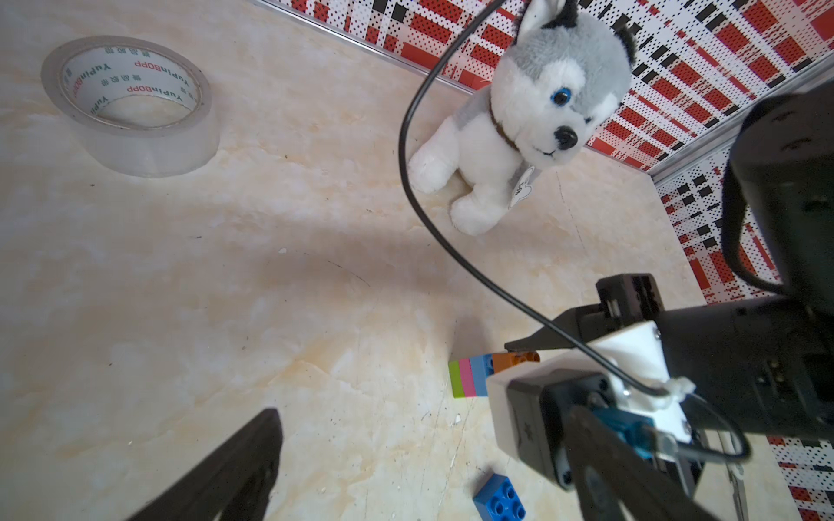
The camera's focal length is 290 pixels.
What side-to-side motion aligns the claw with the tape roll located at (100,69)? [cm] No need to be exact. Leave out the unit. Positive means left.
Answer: +25
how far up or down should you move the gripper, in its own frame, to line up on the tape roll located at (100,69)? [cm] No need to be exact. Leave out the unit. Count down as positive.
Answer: -11
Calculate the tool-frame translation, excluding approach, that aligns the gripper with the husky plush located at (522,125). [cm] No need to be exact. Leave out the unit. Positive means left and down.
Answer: (-9, -7)
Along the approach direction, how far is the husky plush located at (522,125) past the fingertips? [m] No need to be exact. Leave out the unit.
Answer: 0.22
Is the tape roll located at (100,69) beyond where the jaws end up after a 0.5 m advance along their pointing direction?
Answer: Nope.
